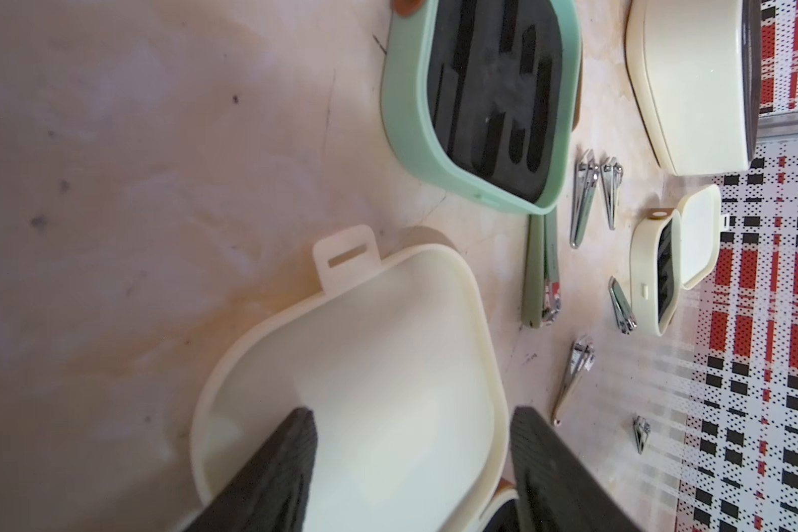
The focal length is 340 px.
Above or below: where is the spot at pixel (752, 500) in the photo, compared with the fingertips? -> The spot at pixel (752, 500) appears below the fingertips in the photo.
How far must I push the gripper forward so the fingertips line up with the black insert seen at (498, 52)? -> 9.9cm along the approach axis.
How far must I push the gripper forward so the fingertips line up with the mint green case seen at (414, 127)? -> 4.7cm along the approach axis.
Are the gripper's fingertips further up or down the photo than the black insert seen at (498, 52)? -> In the photo, the gripper's fingertips appear further down.
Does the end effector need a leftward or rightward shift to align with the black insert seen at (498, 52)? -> Easy: right.
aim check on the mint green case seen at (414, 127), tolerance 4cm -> no
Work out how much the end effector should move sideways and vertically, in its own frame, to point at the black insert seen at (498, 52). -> It's 3.8cm right and 8.8cm up in the gripper's frame.
